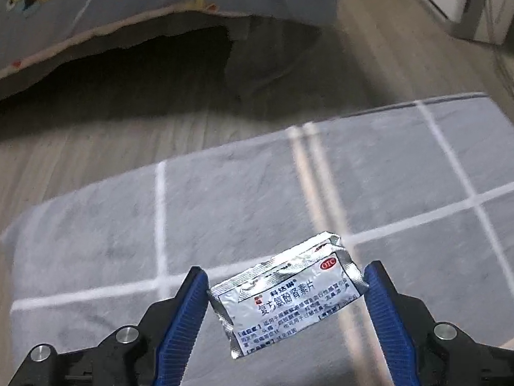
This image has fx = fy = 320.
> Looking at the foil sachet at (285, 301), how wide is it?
3.1 cm
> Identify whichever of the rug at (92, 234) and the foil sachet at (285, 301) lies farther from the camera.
the rug
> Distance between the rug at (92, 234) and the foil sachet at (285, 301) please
19.1 cm
